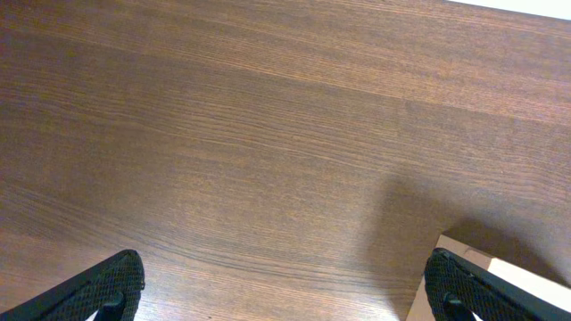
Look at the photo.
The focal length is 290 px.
the spot at 490,72 z distance from camera:
40.1 cm
the spot at 348,45 distance to camera:
40.5 cm
farther of the spot at 95,270 and the spot at 130,219:
The spot at 130,219
the spot at 47,148 distance to camera:
40.2 cm
the spot at 538,25 camera depth:
40.4 cm
the spot at 89,258 depth (from camera):
39.4 cm
Distance (the spot at 47,148, the spot at 348,45):
44.6 cm
